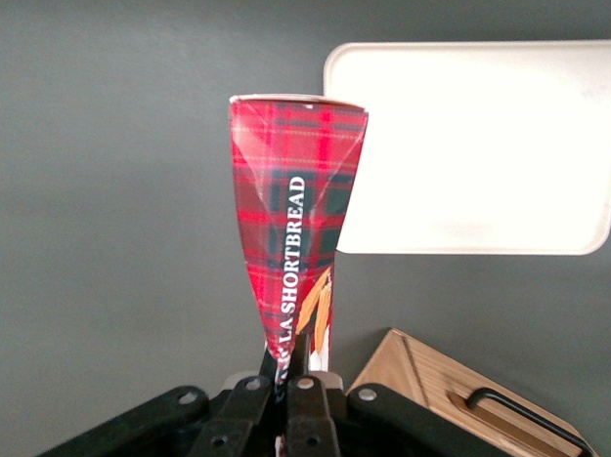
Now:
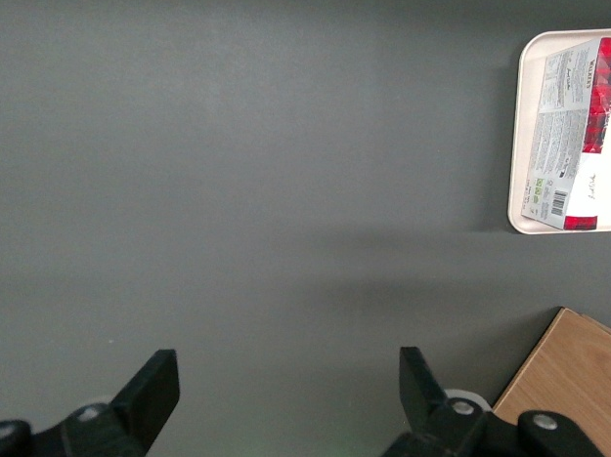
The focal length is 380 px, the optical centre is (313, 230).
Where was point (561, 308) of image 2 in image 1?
[390, 328]
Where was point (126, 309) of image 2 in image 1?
out of view
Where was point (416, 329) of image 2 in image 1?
[243, 341]
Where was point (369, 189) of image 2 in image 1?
[183, 199]
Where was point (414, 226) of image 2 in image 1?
[231, 238]
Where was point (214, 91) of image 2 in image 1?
[20, 94]
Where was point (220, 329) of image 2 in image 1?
[50, 330]
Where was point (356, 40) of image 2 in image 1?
[158, 47]
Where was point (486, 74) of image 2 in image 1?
[294, 86]
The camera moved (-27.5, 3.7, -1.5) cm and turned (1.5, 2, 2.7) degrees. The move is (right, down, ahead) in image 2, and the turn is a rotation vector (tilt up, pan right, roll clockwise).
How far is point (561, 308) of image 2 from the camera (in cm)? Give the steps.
In image 1: (390, 328)
Lens distortion: small
With the camera's turn undone = (390, 328) rotated by (-1.5, -2, -2.7) degrees = (382, 335)
Parallax in x = 382 - 561 = -179 px
Pixels from centre = 382 - 313 = 69 px
Depth = (focal length * move right - pixels from centre * move ahead) / parallax = (380 * (-27.5) - 69 * (-1.5)) / (-179) = (-10450 - (-103.5)) / (-179) = -10346.5 / (-179) = 57.8 cm
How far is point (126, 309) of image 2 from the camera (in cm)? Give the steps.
In image 1: out of view, so can't triangulate
Estimated depth ~ 56.8 cm
